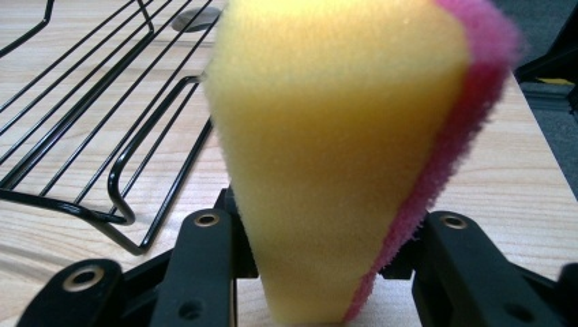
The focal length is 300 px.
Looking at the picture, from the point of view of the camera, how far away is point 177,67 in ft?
0.75

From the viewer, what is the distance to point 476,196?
14.1 centimetres

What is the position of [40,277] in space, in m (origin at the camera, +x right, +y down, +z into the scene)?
(-0.117, 0.054, 0.138)

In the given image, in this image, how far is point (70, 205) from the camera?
0.10 meters

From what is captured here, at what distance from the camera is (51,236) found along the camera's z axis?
0.495 feet

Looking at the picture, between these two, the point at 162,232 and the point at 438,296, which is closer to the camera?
the point at 438,296

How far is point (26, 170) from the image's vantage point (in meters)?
0.18

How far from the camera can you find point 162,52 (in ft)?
0.82

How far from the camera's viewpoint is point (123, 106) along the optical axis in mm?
213

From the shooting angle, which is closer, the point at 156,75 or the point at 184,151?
the point at 184,151

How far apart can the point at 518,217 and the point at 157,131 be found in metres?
0.20

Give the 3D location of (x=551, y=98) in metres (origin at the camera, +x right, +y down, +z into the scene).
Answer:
(0.900, -0.221, 1.007)

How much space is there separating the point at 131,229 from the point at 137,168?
0.134 feet

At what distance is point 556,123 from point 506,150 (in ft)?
3.59

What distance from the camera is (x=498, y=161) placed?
0.498ft

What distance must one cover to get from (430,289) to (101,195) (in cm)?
16.7
